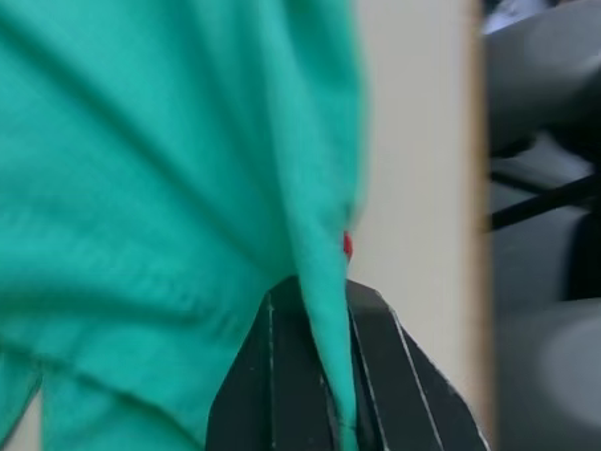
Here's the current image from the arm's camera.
**Question:** What depth would a depth sensor at the camera report for point (267, 358), in mm? No need to be exact.
**Answer:** approximately 67 mm

**Question:** What depth would a depth sensor at the camera report for point (109, 27), in mm? No need to be exact.
**Answer:** approximately 116 mm

**Question:** What depth would a depth sensor at the camera report for point (124, 165), in mm? No need to be exact.
**Answer:** approximately 104 mm

**Question:** What depth would a depth sensor at the camera report for point (141, 423), in mm? No need to be exact.
**Answer:** approximately 86 mm

